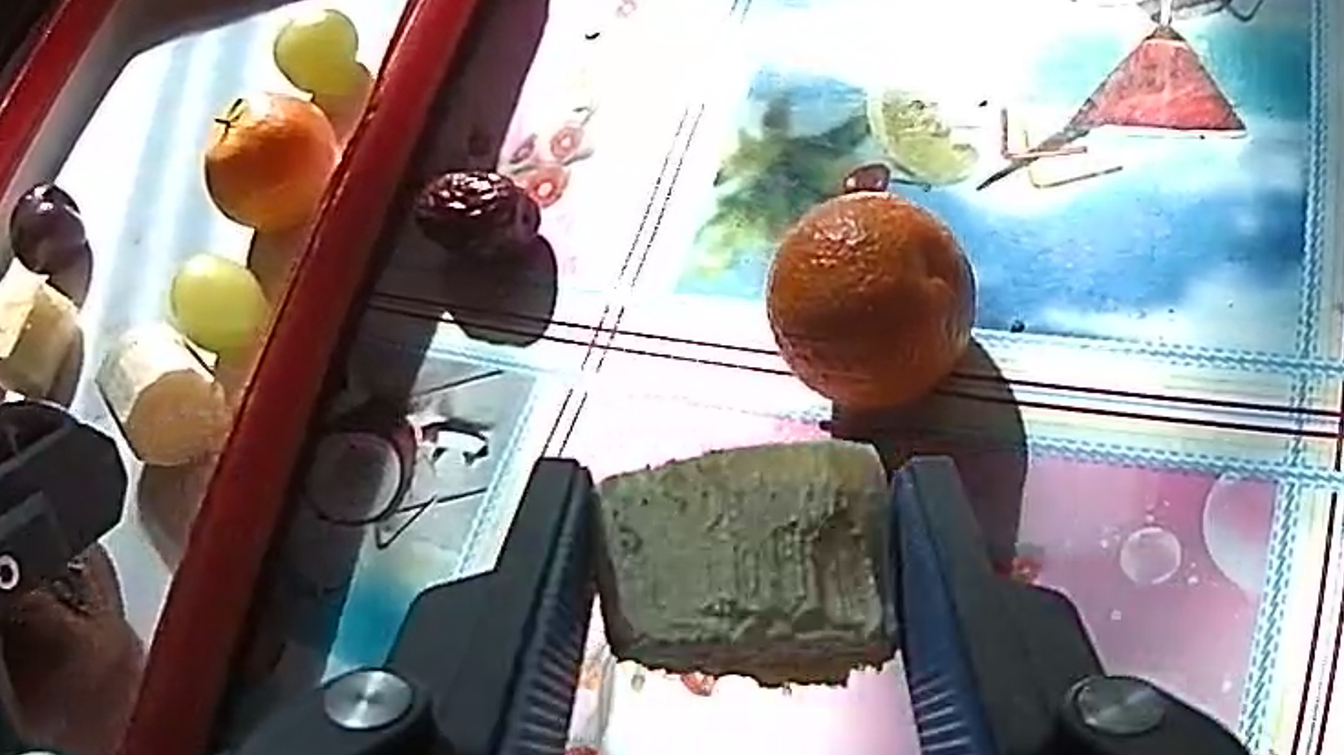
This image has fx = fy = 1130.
With the gripper camera view in mind, would the orange at (864,282) be wider than 0.5 inches?
yes
Getting the green grape at (214,298) to the orange at (864,282) means moving it which way on screen, right or left?
right
